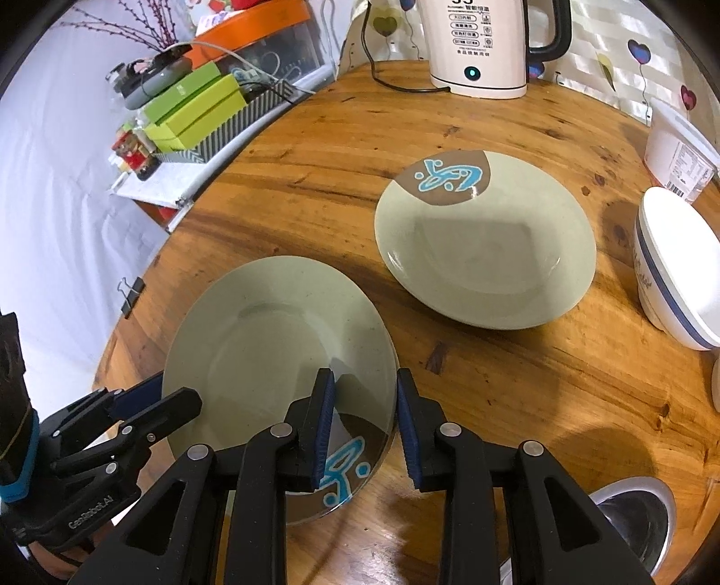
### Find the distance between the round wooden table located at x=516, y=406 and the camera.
It's about 12.3 cm away.

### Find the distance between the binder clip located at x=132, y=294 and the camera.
It's about 25.8 cm away.

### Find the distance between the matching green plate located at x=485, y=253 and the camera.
It's about 15.7 cm away.

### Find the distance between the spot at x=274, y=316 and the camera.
It's about 15.3 cm away.

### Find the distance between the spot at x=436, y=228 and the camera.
It's about 17.2 cm away.

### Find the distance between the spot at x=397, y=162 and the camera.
It's about 22.4 cm away.

